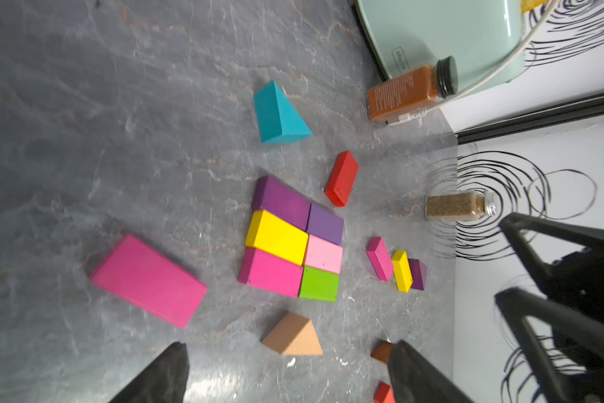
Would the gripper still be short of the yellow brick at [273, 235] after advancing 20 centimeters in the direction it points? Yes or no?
no
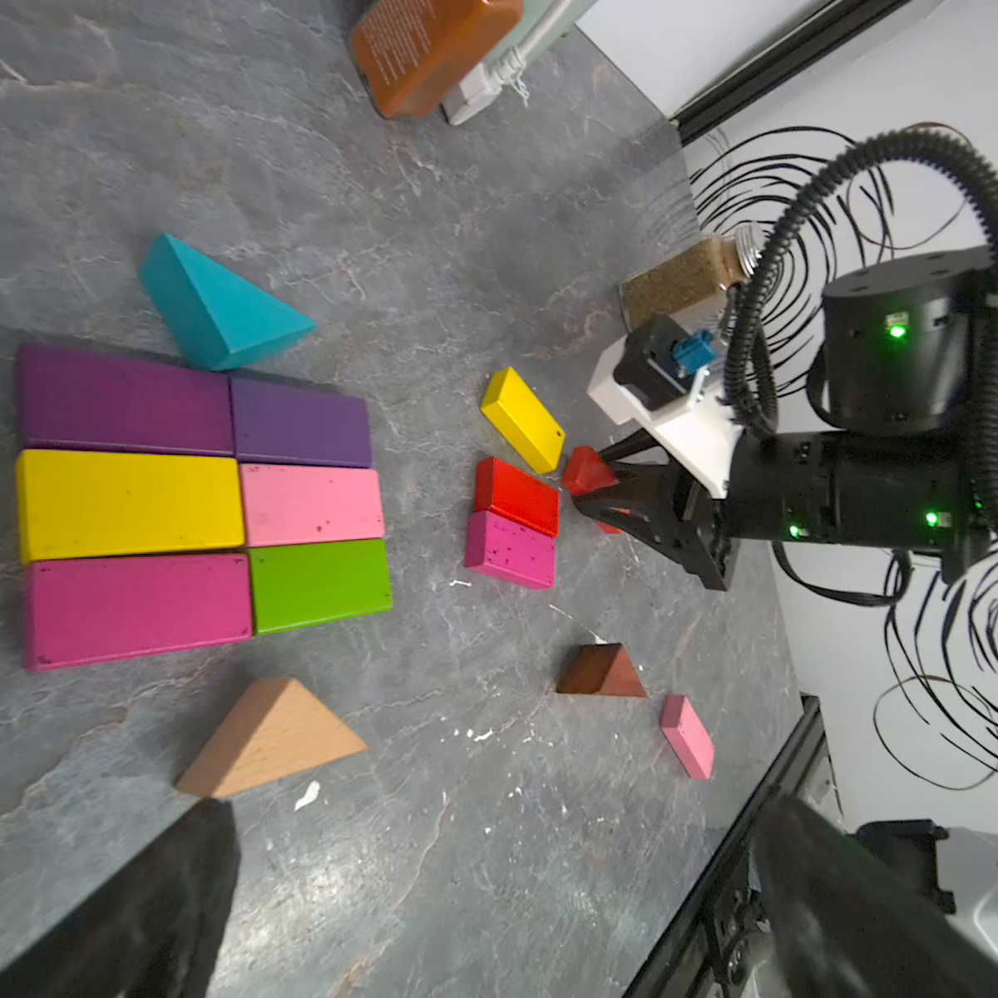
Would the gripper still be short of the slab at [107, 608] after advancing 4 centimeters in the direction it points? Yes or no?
yes
